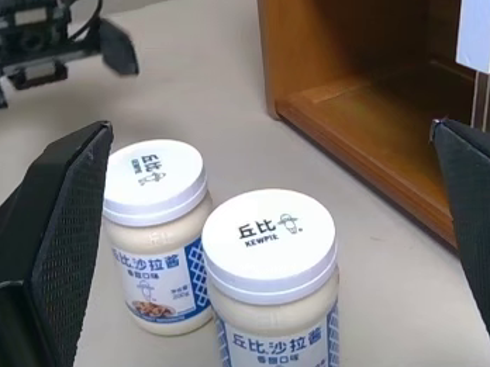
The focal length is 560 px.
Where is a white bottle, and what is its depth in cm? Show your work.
Pixel: (271, 252)
Edges: (210, 293), (336, 283)
Span in the image = √((336 − 210)² + (293 − 283)²) = 126 px
True span ≈ 5.1 cm
Depth = focal length × true span / span in the image = 560 × 5.1 / 126 = 22.7 cm
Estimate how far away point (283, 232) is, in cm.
22.7
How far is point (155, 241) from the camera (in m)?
0.263
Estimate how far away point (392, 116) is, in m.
0.427
